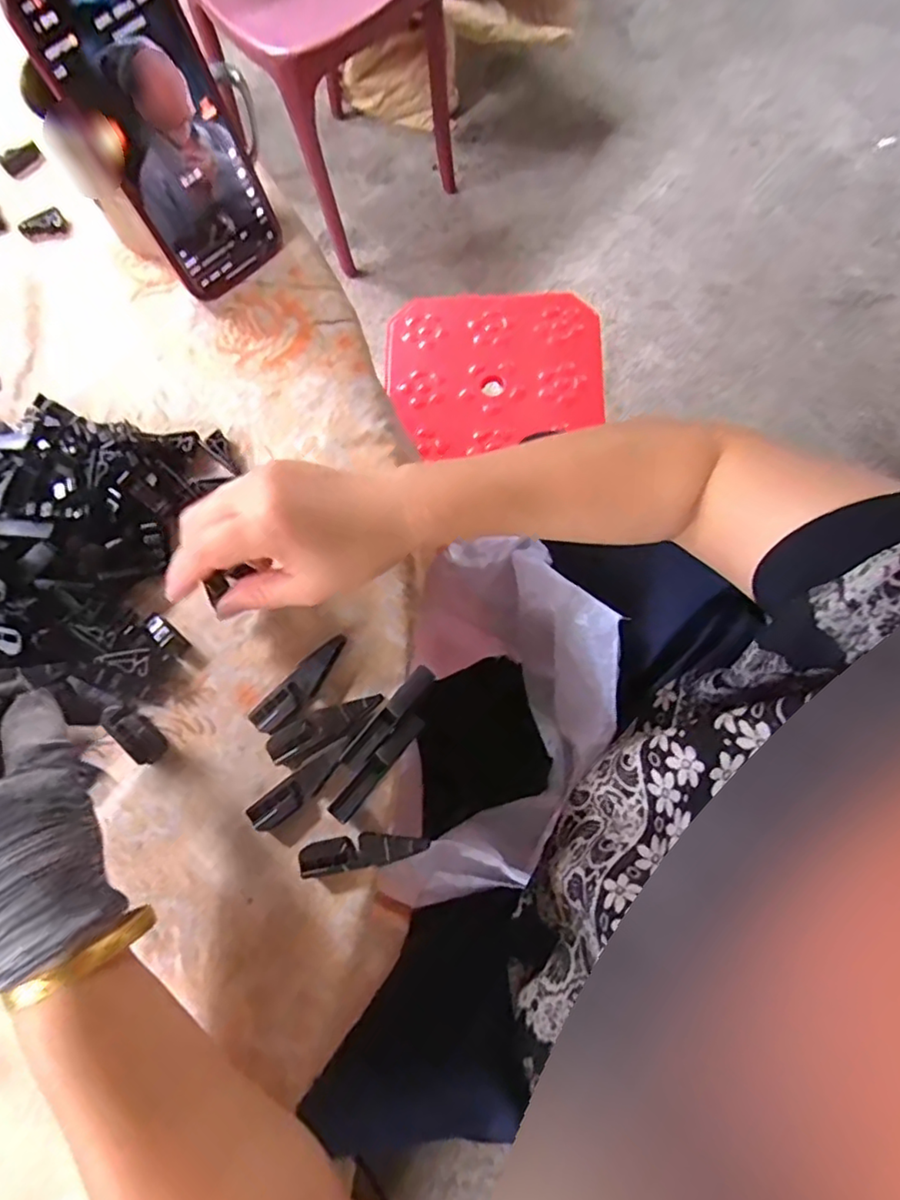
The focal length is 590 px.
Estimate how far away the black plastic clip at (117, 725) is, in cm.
32.2
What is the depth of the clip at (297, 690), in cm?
32.7
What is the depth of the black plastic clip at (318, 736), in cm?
32.4
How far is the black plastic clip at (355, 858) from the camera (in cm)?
30.8
